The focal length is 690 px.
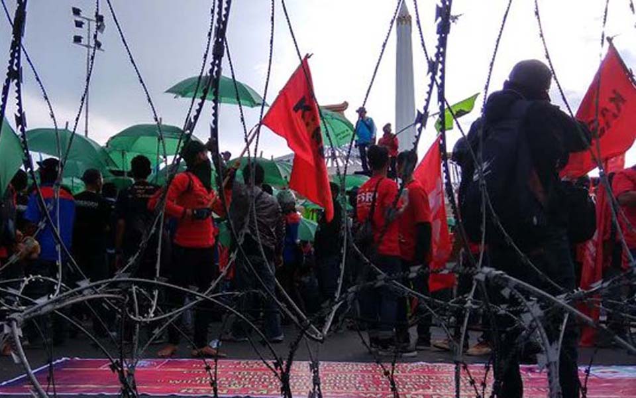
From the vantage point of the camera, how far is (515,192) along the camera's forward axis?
9.56ft

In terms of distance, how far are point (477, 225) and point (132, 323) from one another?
4.90 feet

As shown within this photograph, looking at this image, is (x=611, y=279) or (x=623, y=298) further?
(x=623, y=298)

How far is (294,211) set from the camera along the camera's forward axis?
306 inches

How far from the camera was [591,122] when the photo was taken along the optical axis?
5.01 metres

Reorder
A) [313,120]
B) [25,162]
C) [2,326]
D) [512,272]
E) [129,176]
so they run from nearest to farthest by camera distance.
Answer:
[2,326]
[25,162]
[512,272]
[313,120]
[129,176]

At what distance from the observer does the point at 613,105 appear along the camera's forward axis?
5.07m

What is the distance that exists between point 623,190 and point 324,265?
3.41 metres

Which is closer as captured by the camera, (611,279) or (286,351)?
(611,279)

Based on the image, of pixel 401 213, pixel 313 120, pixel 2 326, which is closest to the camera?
pixel 2 326

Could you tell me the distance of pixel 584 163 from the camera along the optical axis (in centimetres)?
475

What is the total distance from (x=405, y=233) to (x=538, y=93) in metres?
2.75

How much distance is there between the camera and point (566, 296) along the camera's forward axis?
1751mm

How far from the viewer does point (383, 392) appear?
13.7ft

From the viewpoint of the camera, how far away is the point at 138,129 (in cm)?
947

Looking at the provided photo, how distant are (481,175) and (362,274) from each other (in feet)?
1.82

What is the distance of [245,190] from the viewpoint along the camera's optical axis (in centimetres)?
593

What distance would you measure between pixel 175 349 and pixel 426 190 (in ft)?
8.01

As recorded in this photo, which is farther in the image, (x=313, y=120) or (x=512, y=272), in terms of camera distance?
(x=313, y=120)

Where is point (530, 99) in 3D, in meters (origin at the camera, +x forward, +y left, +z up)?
(3.08, -0.95, 0.44)

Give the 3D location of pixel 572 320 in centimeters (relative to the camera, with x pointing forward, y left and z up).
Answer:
(213, -79, -38)

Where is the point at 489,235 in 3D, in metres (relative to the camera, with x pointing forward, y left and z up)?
(3.09, -0.77, -0.16)

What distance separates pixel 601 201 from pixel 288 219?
3.27m
